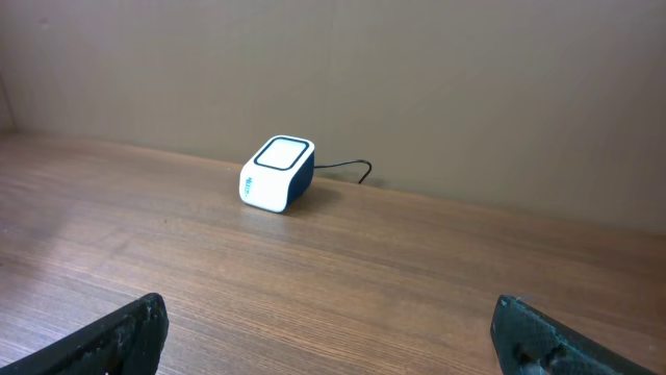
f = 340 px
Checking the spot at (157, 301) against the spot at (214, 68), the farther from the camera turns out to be the spot at (214, 68).
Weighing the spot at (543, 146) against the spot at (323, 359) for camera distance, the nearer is the spot at (323, 359).
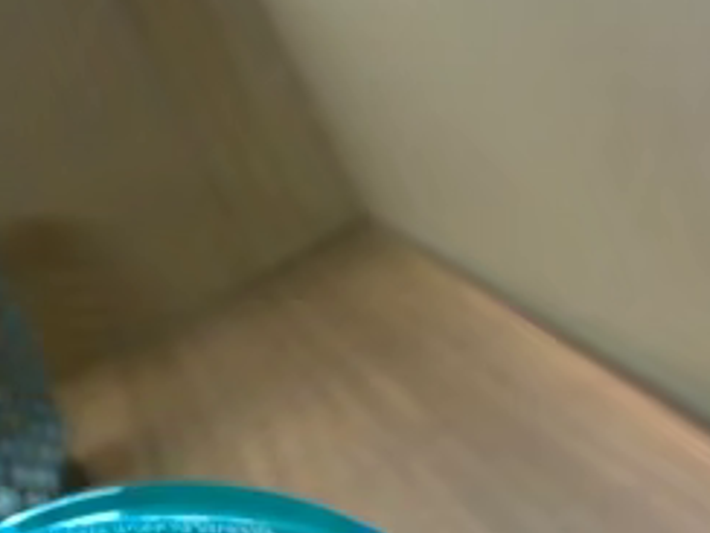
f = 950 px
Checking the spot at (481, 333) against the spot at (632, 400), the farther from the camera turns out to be the spot at (481, 333).
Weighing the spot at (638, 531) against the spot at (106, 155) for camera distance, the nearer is the spot at (638, 531).
